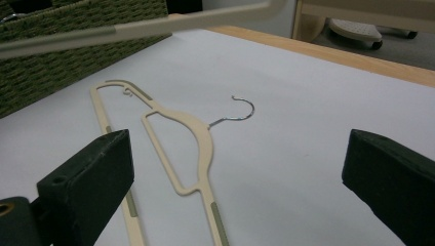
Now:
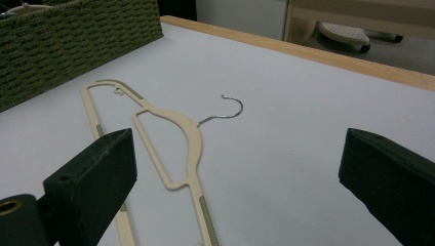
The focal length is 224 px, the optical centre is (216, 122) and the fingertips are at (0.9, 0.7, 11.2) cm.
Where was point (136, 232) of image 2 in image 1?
[148, 238]
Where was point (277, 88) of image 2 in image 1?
[289, 89]
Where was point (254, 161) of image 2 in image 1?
[267, 165]
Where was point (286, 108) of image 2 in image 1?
[299, 109]
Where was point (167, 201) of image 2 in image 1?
[178, 207]
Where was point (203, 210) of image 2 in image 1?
[215, 217]
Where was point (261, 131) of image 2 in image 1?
[273, 134]
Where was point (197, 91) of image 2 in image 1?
[207, 92]
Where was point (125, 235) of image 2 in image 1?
[136, 242]
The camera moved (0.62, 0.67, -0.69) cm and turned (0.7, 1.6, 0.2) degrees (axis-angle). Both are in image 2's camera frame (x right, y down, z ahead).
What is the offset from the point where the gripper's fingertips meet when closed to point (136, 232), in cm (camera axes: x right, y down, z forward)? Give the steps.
Match in image 1: (148, 238)
Lens distortion: small
With the camera's turn undone = (148, 238) rotated by (-0.7, -1.6, -0.2) degrees = (141, 243)
Disparity in y = 243 − 232 = 11 px
Pixels from centre = 243 − 122 = 121 px
Depth = (focal length × move down − pixels from centre × move ahead) / disparity = (224 × 0.67 − 121 × (-0.69)) / 11 = (150.08 − (-83.49)) / 11 = 233.57 / 11 = 21.2 cm
Right of the camera = (x − centre x) × depth / focal length = (136 − 216) × 21.2 / 224 = -7.6 cm
Down from the camera = (y − centre y) × depth / focal length = (232 − 122) × 21.2 / 224 = 10.4 cm
From the fingertips = (right, down, depth) − fingertips = (-7.6, 10.4, 21.2) − (0.9, 0.7, 11.2) = (-8.5, 9.7, 10.0) cm
Between the fingers? no
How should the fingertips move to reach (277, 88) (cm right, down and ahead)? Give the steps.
Match in image 1: (289, 89)
Lens distortion: small
With the camera's turn undone = (289, 89) rotated by (-0.7, -1.6, -0.2) degrees = (282, 92)
Disparity in x = 282 − 277 = 5 px, too small to triangulate
Estimated depth ≈ 35.9 cm
Right of the camera = (x − centre x) × depth / focal length = (277 − 216) × 35.9 / 224 = 9.8 cm
Down from the camera = (y − centre y) × depth / focal length = (88 − 122) × 35.9 / 224 = -5.4 cm
From the fingertips = (right, down, depth) − fingertips = (9.8, -5.4, 35.9) − (0.9, 0.7, 11.2) = (8.9, -6.1, 24.7) cm
Between the fingers? no
